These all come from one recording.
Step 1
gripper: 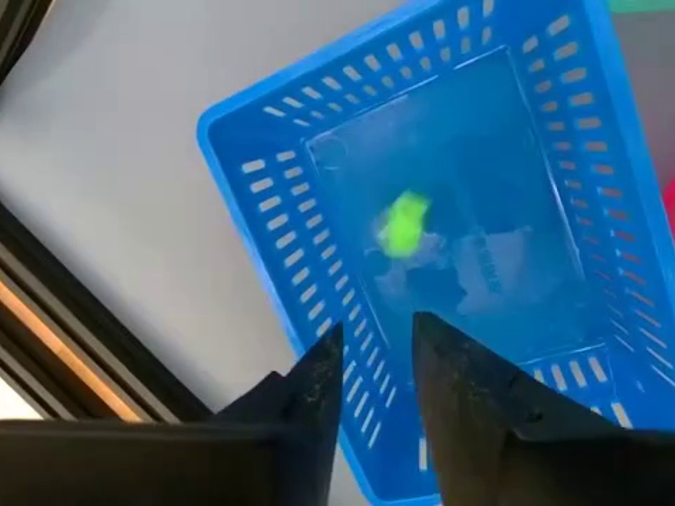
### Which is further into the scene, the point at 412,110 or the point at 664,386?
The point at 412,110.

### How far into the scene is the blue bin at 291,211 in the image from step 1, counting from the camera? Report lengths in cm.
Approximately 17.1 cm.

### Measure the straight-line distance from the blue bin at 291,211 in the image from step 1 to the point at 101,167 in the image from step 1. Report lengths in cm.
Approximately 11.0 cm.

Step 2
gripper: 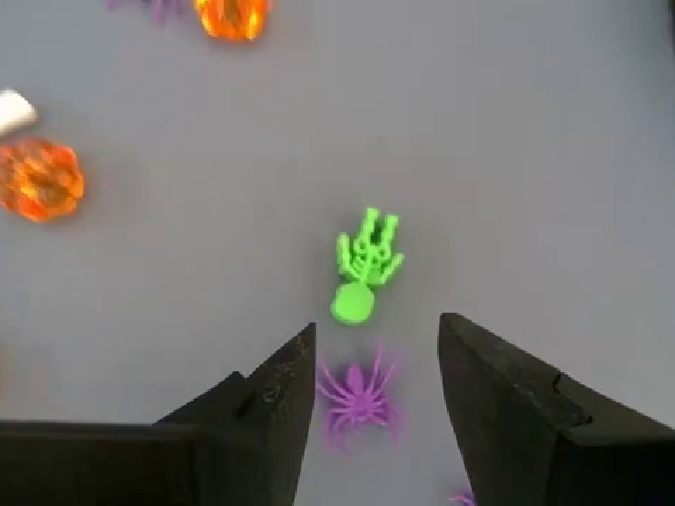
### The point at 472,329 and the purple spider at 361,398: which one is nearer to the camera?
The point at 472,329.

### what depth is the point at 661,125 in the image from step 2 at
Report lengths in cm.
Approximately 17.1 cm.

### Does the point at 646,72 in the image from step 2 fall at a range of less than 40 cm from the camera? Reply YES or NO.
YES.

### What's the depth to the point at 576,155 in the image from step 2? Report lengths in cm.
Approximately 16.3 cm.

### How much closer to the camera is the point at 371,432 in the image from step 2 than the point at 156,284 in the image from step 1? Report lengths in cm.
9.3 cm.

